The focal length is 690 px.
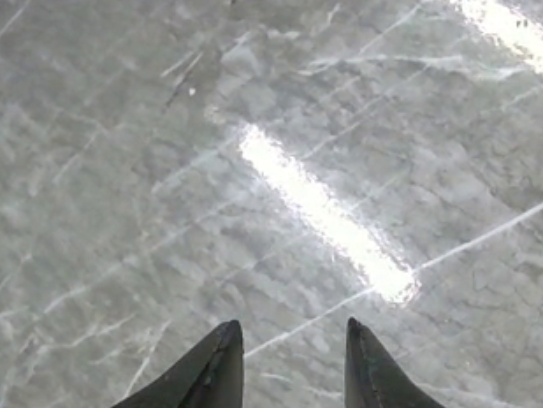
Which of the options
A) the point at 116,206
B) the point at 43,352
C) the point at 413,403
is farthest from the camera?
the point at 43,352

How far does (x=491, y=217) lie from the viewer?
296 mm

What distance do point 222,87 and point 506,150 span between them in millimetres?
153

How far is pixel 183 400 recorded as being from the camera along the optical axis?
0.099 m

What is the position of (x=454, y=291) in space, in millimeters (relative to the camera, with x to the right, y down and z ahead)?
(82, 39, 305)

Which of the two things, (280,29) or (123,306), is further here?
(123,306)

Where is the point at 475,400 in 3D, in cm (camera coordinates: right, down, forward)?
(9.1, 8.8, 29.8)

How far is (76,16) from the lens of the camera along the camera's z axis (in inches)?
16.75

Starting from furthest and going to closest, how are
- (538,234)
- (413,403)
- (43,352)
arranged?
(43,352), (538,234), (413,403)

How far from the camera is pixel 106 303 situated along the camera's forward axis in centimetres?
41.2

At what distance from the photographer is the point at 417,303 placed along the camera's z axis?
314 millimetres

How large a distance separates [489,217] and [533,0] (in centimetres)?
9.3

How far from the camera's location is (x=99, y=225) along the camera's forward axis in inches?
16.37

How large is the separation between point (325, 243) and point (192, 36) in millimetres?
136

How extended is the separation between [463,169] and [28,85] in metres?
0.282

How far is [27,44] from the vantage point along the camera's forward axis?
447 millimetres

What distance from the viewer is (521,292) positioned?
0.949ft

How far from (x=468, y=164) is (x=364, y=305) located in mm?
82

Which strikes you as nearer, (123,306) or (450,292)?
(450,292)

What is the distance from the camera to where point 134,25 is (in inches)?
15.83

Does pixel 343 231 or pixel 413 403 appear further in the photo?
pixel 343 231

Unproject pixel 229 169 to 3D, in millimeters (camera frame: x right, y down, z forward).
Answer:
(-22, -17, 368)

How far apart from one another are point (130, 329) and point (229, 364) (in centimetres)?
29.1
